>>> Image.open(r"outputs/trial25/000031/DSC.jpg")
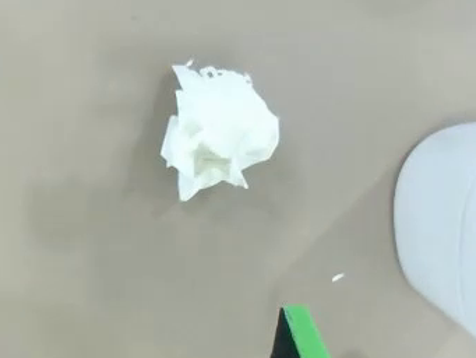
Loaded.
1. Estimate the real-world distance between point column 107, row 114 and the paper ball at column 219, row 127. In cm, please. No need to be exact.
7
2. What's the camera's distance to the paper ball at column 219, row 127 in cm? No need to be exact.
31
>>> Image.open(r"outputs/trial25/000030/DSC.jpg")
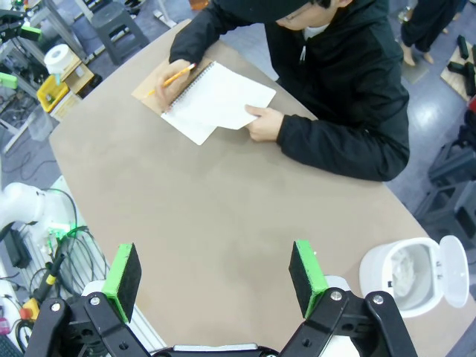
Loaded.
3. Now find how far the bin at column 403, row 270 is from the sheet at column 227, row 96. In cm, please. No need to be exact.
56
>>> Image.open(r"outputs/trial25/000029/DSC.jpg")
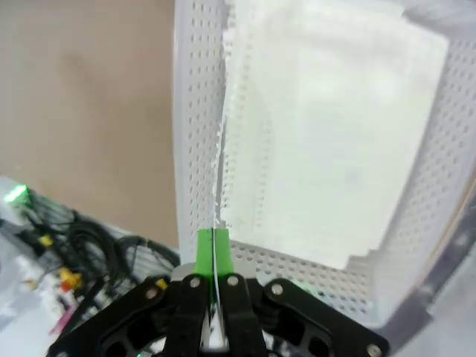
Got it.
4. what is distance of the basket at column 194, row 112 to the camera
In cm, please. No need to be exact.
20
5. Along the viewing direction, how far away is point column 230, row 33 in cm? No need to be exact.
20
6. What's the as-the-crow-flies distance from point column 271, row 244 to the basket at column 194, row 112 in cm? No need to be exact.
17
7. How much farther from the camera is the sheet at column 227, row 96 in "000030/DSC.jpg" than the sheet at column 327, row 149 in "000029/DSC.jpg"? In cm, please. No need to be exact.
41
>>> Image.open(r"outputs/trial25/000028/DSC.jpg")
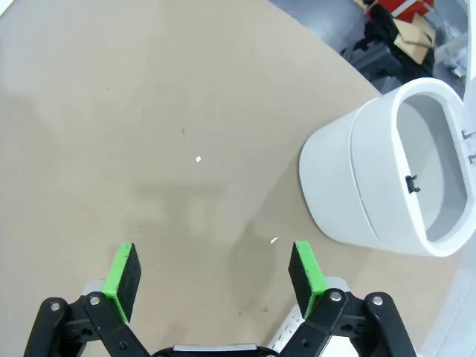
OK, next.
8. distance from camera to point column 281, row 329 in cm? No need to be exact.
25
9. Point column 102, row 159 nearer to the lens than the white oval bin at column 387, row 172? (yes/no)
no
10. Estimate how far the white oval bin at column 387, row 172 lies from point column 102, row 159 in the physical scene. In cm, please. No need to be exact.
23
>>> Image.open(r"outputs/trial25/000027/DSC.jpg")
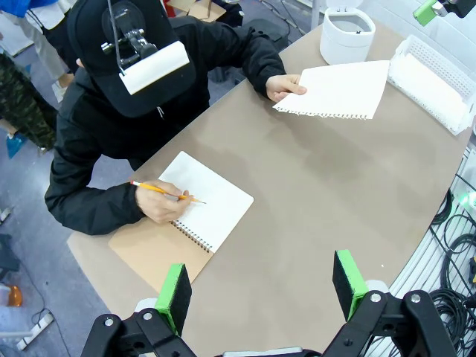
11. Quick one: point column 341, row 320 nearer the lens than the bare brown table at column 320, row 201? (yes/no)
yes
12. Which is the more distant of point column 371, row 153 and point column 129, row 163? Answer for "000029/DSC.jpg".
point column 129, row 163
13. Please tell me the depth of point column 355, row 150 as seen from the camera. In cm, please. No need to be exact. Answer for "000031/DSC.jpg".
34
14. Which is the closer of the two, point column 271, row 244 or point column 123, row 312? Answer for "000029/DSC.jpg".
point column 123, row 312
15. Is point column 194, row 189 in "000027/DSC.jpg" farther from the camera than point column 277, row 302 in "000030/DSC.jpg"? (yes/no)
yes
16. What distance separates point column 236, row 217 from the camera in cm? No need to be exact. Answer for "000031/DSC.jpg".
33
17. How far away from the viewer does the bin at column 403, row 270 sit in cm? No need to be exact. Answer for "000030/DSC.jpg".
45
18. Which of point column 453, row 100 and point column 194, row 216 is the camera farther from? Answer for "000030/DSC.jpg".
point column 453, row 100
